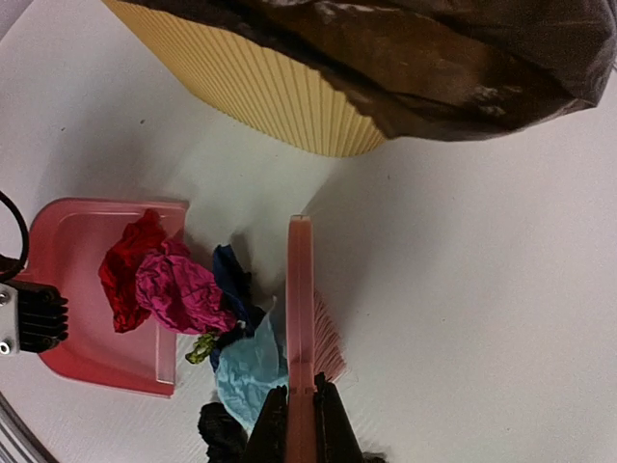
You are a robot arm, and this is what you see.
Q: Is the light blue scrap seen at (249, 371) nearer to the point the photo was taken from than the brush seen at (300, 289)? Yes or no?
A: No
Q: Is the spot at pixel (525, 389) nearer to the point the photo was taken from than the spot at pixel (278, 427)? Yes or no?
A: No
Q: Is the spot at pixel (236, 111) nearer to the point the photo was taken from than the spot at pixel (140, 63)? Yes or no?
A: Yes
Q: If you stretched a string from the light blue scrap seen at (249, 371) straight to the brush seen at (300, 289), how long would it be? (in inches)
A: About 3.6 in
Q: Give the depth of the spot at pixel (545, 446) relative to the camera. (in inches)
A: About 7.8 in
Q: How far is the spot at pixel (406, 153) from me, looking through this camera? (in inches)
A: About 9.0 in
